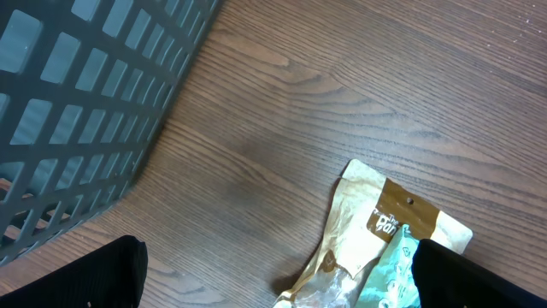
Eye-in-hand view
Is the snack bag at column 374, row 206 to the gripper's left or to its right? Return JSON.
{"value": "right"}

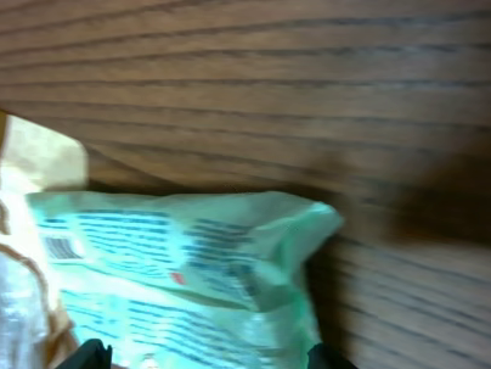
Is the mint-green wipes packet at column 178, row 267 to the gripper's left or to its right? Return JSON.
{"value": "left"}

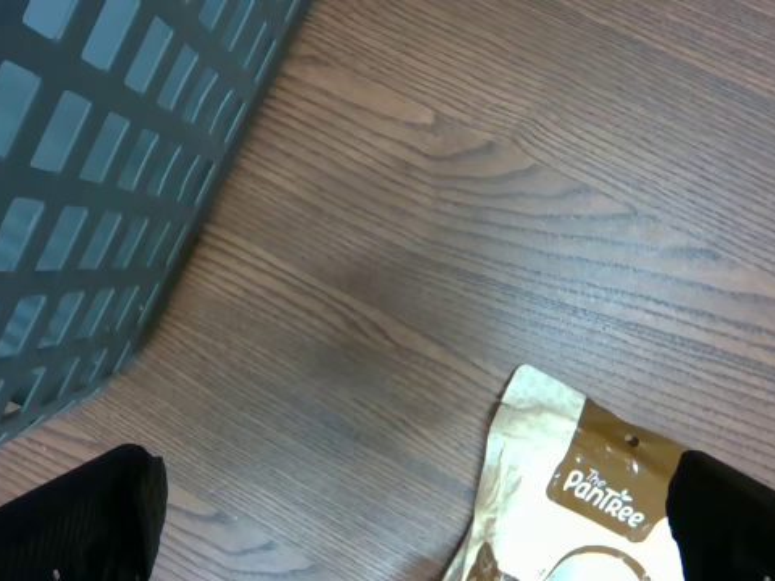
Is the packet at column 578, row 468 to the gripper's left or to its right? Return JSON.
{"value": "right"}

